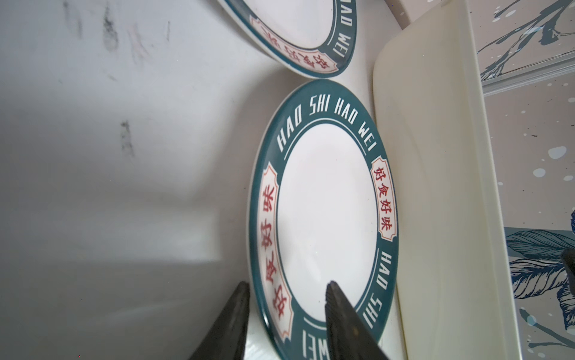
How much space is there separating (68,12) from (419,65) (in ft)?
0.77

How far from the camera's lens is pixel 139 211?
0.07 metres

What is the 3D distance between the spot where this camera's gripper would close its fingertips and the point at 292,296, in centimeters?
1.9

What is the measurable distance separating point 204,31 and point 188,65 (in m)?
0.02

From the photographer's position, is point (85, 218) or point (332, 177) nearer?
point (85, 218)

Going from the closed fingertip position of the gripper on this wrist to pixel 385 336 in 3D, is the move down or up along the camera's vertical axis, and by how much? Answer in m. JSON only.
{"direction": "down", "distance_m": 0.097}

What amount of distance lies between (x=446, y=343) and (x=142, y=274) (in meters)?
0.25

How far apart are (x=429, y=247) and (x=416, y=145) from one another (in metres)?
0.09

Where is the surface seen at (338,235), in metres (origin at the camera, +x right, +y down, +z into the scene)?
(0.040, 0.043, 0.155)

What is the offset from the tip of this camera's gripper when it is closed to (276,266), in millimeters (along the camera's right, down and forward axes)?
(-5, -8, 7)

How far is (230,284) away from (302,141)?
0.275 ft

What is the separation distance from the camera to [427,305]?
0.640 ft

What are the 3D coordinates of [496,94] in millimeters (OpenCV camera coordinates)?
(685, -247, 656)

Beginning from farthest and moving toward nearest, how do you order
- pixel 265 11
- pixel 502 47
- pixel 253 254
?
pixel 502 47 > pixel 265 11 > pixel 253 254

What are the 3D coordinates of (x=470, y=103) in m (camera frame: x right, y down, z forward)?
(0.144, -0.053, 0.157)

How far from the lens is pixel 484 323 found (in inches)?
6.25

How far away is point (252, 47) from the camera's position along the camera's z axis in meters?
0.11

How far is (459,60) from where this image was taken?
162mm

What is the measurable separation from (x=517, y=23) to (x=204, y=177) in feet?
2.33

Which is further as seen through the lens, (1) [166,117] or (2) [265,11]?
(2) [265,11]

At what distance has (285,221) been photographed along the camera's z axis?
11.7cm

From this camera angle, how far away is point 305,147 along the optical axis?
5.22 inches

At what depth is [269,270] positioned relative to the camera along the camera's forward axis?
94 millimetres

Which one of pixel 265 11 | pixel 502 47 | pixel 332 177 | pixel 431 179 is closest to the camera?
pixel 265 11

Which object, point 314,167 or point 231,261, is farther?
point 314,167

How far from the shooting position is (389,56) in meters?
0.22

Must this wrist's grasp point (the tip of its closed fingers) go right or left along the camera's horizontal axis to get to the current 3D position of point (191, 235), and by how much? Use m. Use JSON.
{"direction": "left", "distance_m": 0.039}
